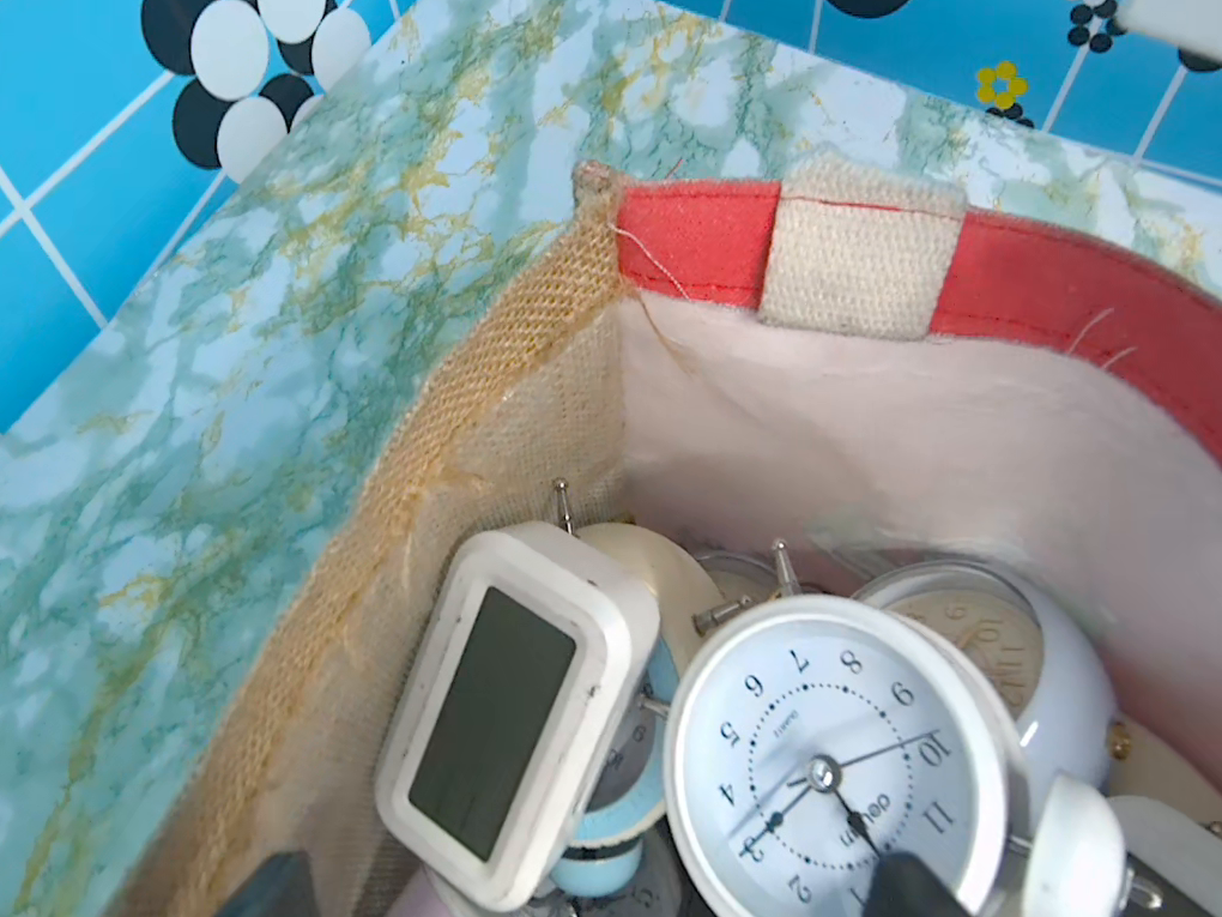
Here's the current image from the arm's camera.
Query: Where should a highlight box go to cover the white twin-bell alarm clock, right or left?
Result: right
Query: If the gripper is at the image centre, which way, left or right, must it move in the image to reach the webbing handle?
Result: right
